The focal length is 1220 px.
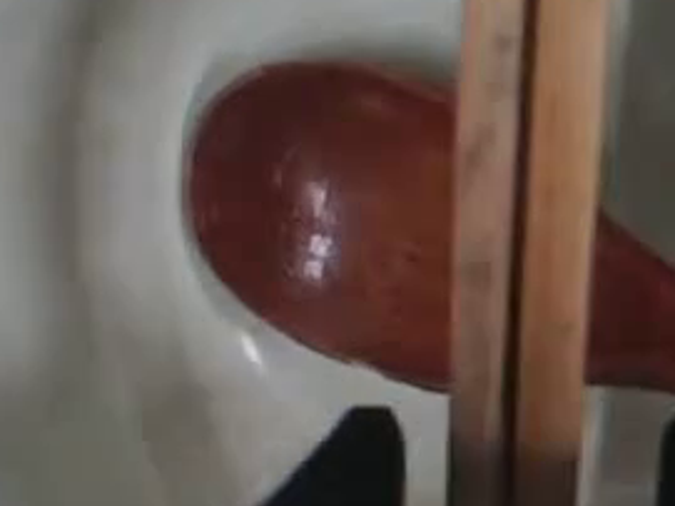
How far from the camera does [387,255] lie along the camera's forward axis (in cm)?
14.1

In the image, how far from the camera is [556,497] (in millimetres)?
108

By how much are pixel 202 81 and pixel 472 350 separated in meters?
0.061

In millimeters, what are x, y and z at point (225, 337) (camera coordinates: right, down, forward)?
(-15, 11, 166)

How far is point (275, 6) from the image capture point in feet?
0.491

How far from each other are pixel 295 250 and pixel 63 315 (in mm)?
29

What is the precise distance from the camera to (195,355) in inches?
6.47

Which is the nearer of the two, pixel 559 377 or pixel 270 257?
pixel 559 377

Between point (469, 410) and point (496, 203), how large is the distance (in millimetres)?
19

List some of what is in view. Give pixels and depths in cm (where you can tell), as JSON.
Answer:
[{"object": "brown chopsticks", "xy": [539, 18]}, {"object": "reddish-brown spoon", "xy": [305, 218], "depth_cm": 14.3}, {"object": "off-white bowl", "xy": [6, 143], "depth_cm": 13.9}]

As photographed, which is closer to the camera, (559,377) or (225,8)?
(559,377)

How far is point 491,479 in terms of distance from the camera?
0.359ft

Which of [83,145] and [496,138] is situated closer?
[496,138]

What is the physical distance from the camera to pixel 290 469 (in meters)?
0.170

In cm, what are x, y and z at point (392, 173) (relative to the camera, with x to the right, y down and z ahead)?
(0.6, -0.9, 13.8)

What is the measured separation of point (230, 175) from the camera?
5.77 inches

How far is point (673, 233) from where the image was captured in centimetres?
15.6

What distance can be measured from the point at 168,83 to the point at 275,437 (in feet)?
0.164
